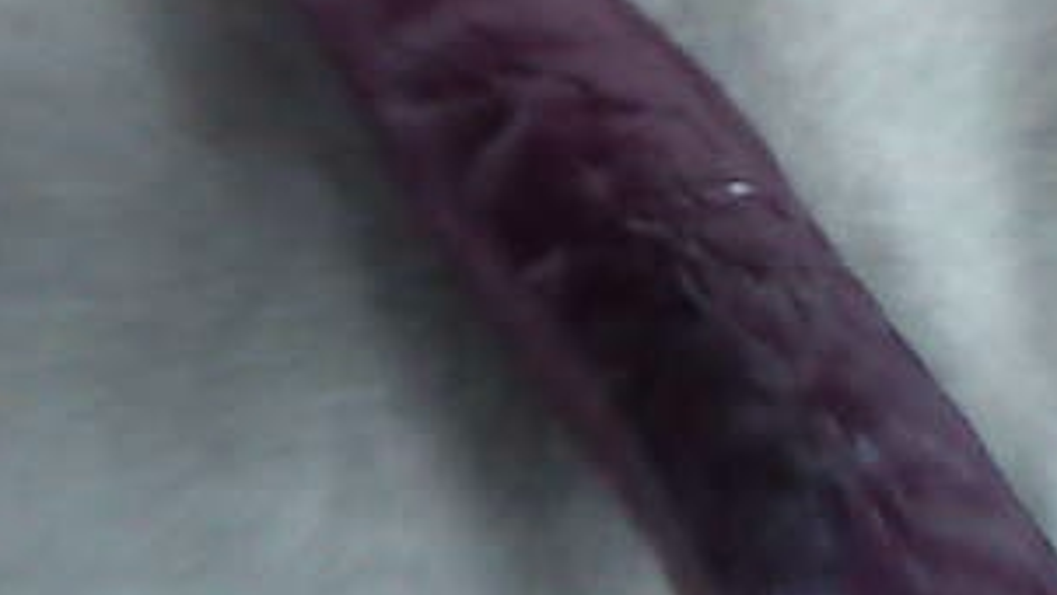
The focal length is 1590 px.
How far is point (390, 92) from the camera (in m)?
0.168
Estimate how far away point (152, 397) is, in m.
0.183
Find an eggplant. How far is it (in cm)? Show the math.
Position in the image: (677, 355)
Endpoints: (513, 340), (780, 166)
Span in pixels = sqrt((780 - 513)**2 + (340 - 166)**2) = 319 px
Actual span ~ 3.6 cm
Depth = focal length * actual span / span in pixels = 1590 * 3.6 / 319 = 17.9 cm
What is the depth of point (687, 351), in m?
0.163
